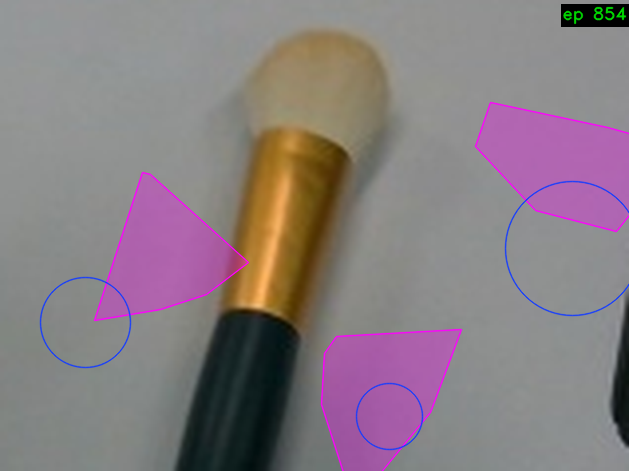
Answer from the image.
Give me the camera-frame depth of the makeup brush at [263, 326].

163 millimeters

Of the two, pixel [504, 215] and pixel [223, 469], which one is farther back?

Pixel [504, 215]

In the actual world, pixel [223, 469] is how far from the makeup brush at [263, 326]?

29 millimeters

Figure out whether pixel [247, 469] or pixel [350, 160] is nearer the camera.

Pixel [247, 469]

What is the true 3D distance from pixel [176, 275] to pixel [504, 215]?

77 millimeters

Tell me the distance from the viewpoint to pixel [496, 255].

196 millimeters

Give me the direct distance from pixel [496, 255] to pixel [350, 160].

39 millimeters

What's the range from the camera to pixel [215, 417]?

153 millimeters

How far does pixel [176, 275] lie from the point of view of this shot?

183 millimeters

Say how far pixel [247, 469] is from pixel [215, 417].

11 millimeters

